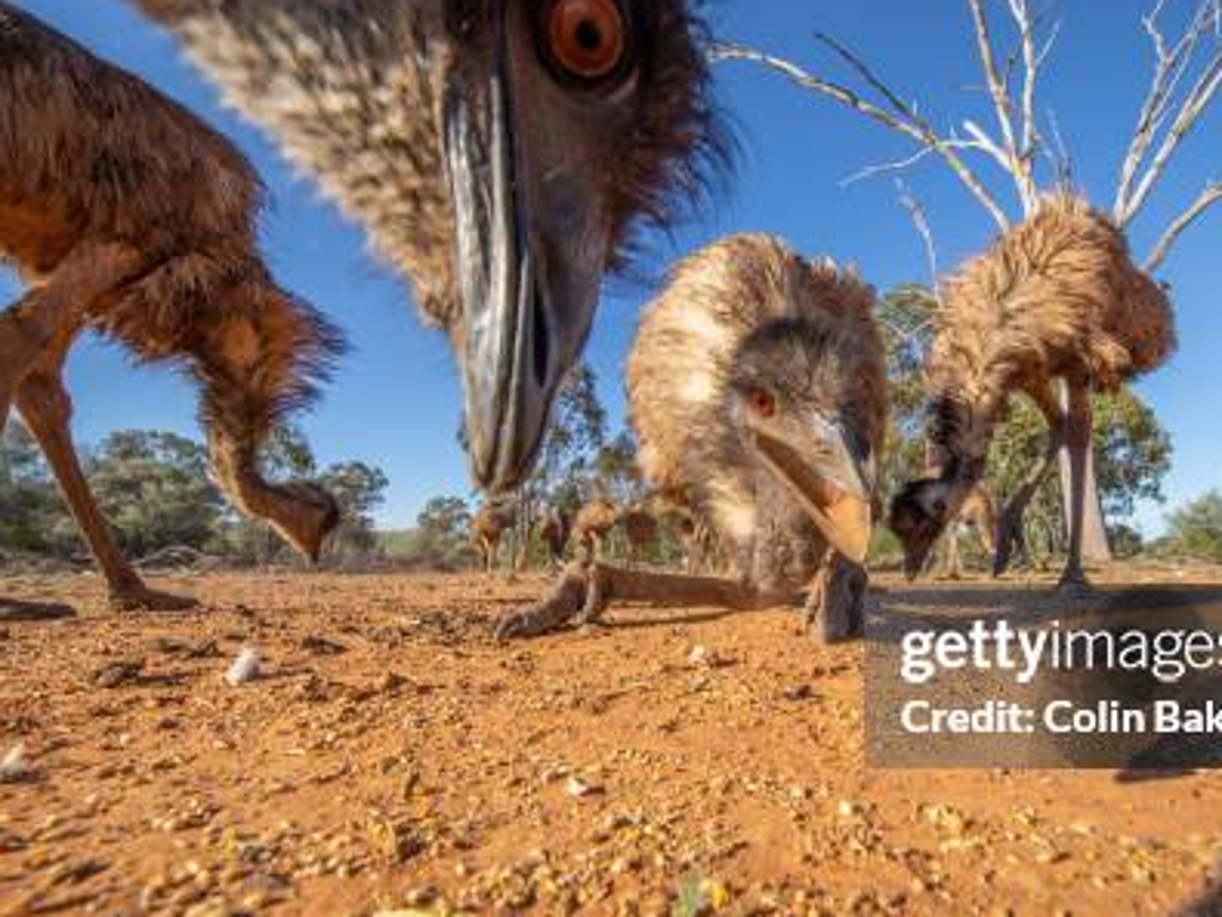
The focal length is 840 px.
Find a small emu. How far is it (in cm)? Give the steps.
Location: (1029, 353)
Edge pixels: (914, 572), (1103, 217)
Apparent span = √((1103 − 914)² + (572 − 217)²) = 402 px
True span ≈ 85.0 cm
Depth = focal length × true span / apparent span = 840 × 85.0 / 402 = 177.6 cm
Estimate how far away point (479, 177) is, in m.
0.647
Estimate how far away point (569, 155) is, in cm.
69.4
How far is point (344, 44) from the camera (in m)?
0.654
